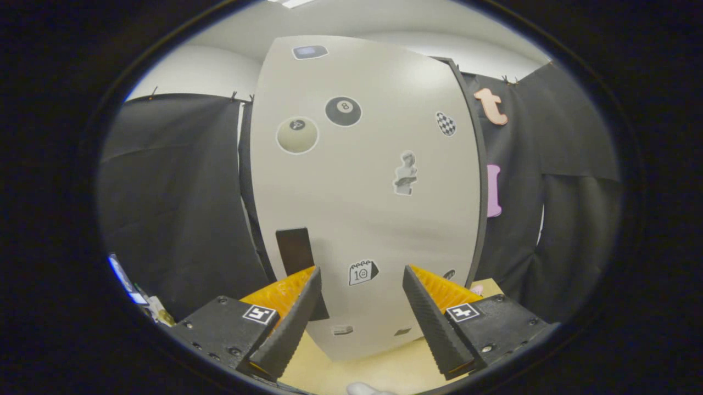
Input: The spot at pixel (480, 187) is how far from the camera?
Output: 28.1 cm
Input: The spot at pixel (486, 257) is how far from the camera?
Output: 75.3 cm
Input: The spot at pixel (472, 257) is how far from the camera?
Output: 30.7 cm
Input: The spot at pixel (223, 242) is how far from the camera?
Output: 79.3 cm
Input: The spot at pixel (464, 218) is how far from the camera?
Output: 27.4 cm
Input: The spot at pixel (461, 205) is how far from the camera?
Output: 26.5 cm
